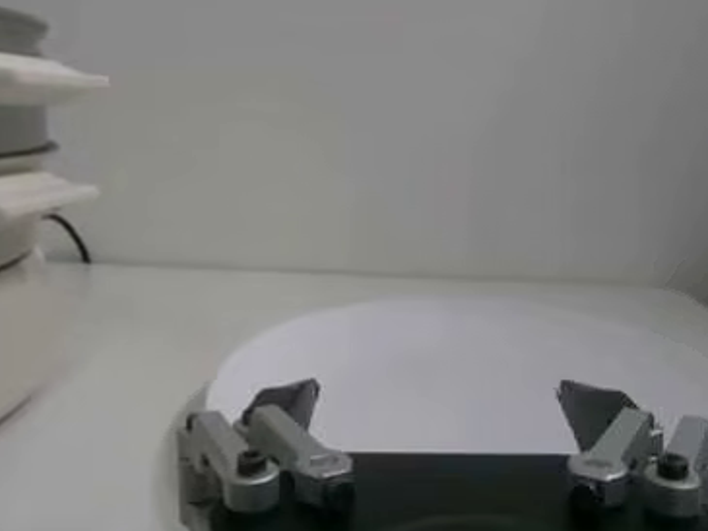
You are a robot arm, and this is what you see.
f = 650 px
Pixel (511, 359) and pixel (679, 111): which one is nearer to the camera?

Pixel (511, 359) is closer.

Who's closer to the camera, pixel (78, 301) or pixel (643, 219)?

Pixel (78, 301) is nearer the lens.

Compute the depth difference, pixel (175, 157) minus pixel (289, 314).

Pixel (175, 157) is farther by 12.2 cm.

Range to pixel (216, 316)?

I'd estimate 54.9 cm.

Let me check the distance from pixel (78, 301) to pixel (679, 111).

About 61.3 cm, straight-line.

